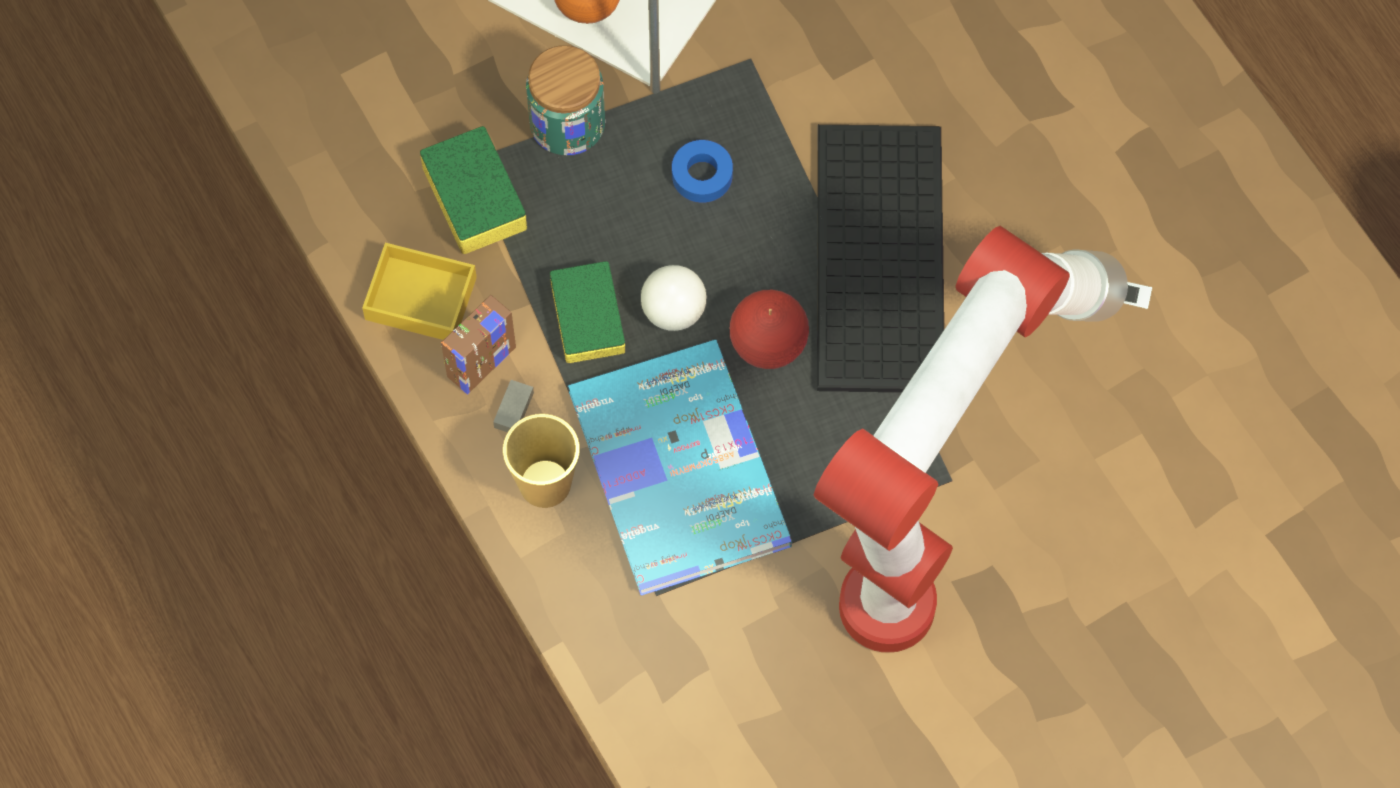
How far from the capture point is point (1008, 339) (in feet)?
9.154

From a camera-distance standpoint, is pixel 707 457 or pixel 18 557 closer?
pixel 707 457

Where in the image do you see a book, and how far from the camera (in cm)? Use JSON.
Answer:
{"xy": [679, 467], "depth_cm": 309.1}

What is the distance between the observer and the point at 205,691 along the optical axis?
150.78 inches

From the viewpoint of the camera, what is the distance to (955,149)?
3253mm

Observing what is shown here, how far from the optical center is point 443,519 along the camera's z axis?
12.861ft

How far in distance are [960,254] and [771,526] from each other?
0.368 metres

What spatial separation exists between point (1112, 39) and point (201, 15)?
38.45 inches

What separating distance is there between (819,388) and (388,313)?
44.5 cm

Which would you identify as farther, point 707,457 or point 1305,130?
point 1305,130

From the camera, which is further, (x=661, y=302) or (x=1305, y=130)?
(x=1305, y=130)

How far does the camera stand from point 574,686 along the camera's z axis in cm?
302.0

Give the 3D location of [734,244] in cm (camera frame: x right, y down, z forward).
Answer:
(3.6, -15.5, 320.6)

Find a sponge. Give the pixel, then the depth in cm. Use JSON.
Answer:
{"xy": [587, 312], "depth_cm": 314.6}

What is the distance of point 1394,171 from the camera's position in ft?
13.509

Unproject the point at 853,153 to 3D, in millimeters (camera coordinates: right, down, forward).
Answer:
(160, -251, 3229)

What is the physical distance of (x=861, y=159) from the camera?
323.0cm

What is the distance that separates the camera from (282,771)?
379.0cm

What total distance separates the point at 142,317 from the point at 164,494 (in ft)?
0.825
